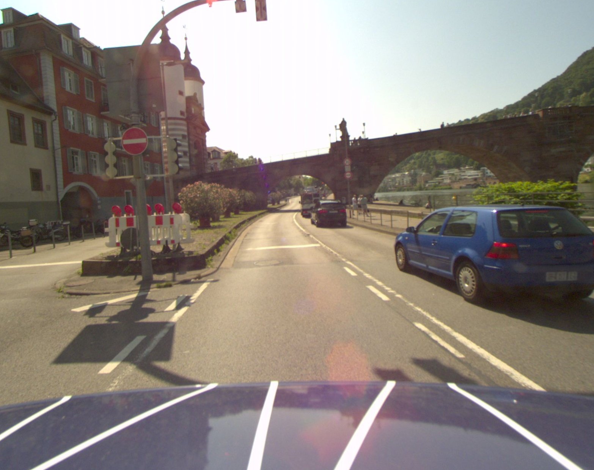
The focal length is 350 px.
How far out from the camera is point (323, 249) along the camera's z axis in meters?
13.1

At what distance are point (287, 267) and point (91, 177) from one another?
30.1 m

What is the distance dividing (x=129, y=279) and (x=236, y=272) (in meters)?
2.63

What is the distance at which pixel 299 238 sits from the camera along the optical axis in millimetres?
17051

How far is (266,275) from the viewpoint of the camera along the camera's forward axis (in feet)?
28.7

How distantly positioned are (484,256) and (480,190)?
48.6 feet

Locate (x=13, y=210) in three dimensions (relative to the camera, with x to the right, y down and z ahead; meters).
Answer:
(-19.74, -1.68, 22.71)

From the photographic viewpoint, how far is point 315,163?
170 ft

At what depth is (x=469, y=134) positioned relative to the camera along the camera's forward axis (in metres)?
49.2

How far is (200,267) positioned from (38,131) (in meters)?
26.0

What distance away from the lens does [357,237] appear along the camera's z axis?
1698 centimetres

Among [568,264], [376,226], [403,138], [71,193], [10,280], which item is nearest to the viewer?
[568,264]

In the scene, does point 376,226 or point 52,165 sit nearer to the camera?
point 376,226

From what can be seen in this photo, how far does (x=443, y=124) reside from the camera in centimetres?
4966

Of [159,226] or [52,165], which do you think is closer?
[159,226]

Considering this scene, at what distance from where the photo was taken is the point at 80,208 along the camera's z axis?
101ft

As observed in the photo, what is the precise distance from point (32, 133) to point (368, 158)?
4019 centimetres

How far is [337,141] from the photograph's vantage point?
166ft

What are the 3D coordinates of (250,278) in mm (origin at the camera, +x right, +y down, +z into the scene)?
(-1131, 1007, 8248)

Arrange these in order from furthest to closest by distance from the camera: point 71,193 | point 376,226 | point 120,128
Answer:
1. point 120,128
2. point 71,193
3. point 376,226

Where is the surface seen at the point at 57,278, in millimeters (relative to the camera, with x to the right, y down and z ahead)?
(-6586, 1189, 9147)

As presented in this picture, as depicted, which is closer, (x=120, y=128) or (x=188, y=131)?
(x=120, y=128)

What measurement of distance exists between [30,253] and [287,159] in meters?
39.8
